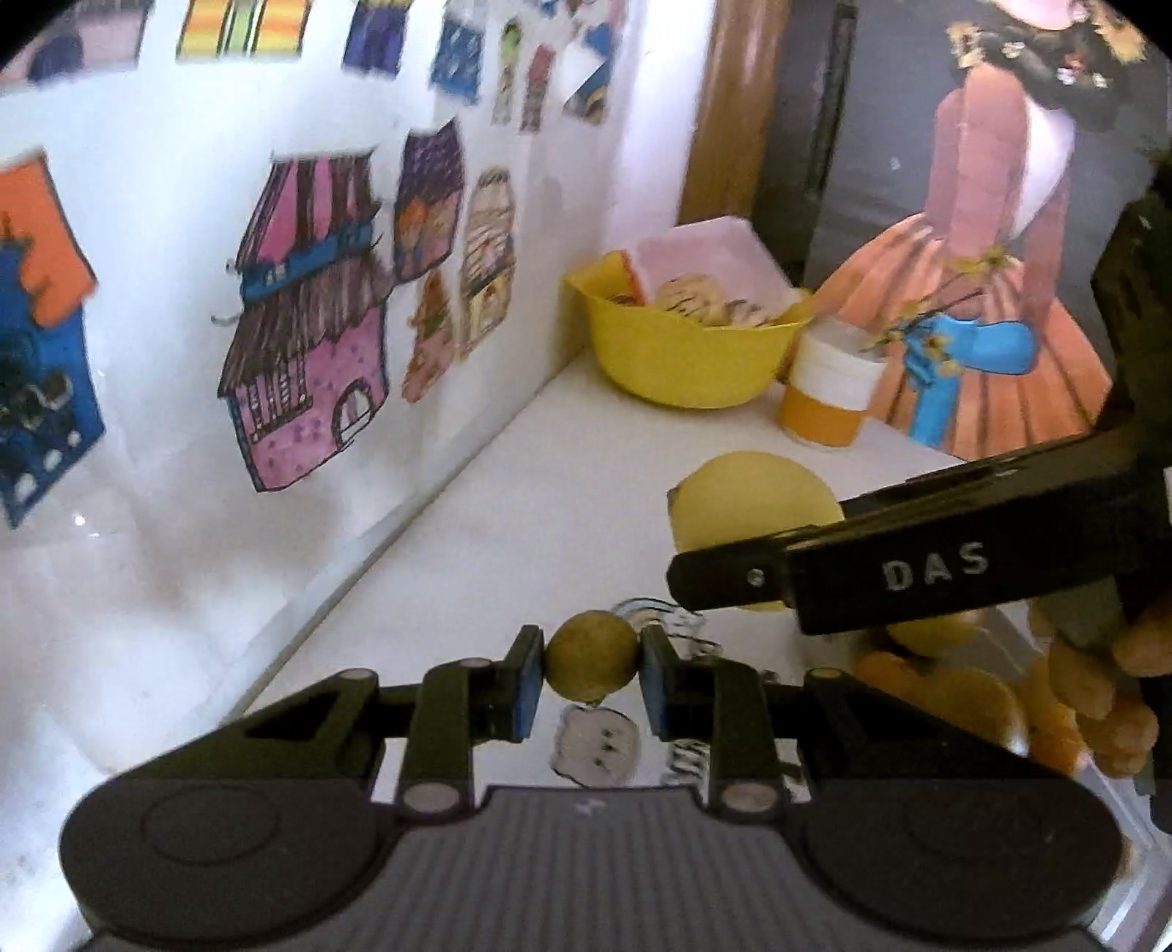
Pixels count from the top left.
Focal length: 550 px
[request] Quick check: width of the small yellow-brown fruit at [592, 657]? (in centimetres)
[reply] Maybe 2.6 centimetres.
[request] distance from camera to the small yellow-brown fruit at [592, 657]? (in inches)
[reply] Somewhere near 5.2 inches.
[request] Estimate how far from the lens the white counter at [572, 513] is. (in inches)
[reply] 12.6 inches, roughly.
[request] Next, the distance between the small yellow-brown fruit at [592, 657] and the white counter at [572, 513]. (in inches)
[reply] Roughly 7.5 inches in a straight line.
